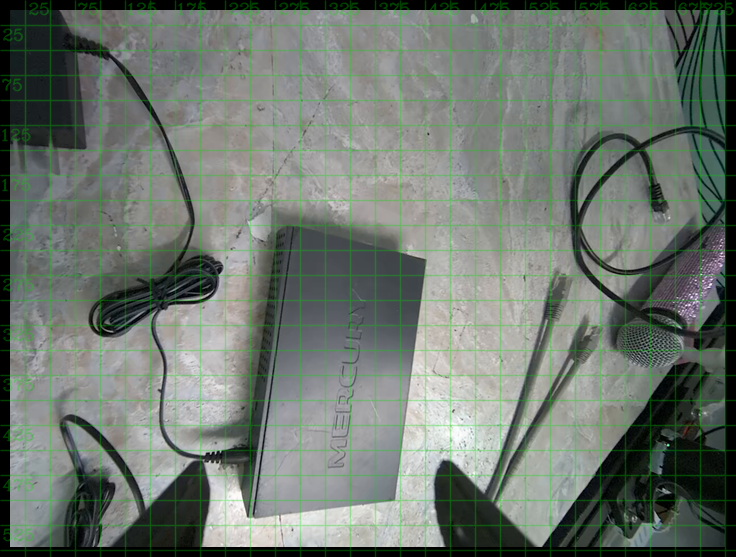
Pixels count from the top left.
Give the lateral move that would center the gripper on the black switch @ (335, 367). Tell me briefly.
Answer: Should be 1.1 centimeters right.
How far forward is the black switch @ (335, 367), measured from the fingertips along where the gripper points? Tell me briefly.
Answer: Around 9.4 centimeters forward.
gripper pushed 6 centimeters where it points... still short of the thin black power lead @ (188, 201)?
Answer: yep
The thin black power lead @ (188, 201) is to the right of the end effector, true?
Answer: nope
